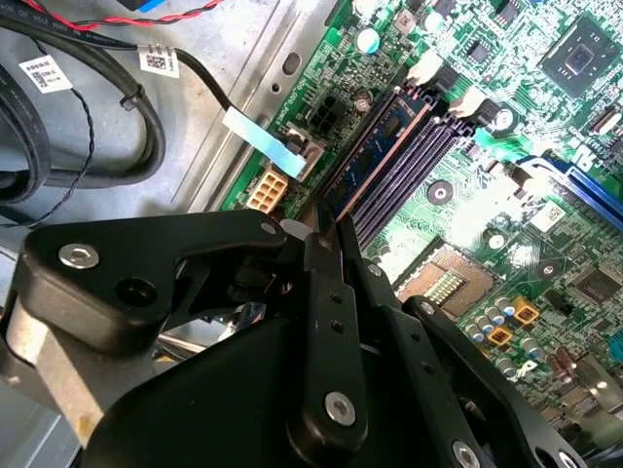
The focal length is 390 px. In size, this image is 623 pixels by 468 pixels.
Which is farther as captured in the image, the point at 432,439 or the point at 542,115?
the point at 542,115

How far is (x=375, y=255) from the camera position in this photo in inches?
7.53

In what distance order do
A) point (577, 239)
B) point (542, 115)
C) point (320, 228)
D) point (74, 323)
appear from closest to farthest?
1. point (74, 323)
2. point (320, 228)
3. point (542, 115)
4. point (577, 239)

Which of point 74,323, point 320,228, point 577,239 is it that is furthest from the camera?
point 577,239

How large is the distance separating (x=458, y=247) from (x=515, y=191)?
0.036 metres

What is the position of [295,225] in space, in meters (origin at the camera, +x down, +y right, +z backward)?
(-0.003, -0.005, -0.132)

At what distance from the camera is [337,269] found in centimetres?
11.0

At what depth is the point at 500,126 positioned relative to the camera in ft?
0.528

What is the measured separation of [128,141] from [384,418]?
16.5 centimetres

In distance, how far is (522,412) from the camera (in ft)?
0.283

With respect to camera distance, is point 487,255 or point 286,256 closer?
point 286,256

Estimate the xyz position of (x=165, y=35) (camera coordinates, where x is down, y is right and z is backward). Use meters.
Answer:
(-0.081, -0.059, -0.156)

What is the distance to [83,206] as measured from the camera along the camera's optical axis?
193 mm

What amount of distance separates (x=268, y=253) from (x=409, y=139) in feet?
0.287

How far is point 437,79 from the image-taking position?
13.6 centimetres

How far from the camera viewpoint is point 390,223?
0.183 m

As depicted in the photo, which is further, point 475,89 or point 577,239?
point 577,239

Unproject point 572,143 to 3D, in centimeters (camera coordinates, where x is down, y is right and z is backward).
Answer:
(-3.9, 11.3, -16.5)

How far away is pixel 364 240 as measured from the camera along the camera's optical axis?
0.594 feet

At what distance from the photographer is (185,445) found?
0.053 meters

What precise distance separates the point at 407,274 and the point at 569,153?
90mm

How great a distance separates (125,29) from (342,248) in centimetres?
12.3
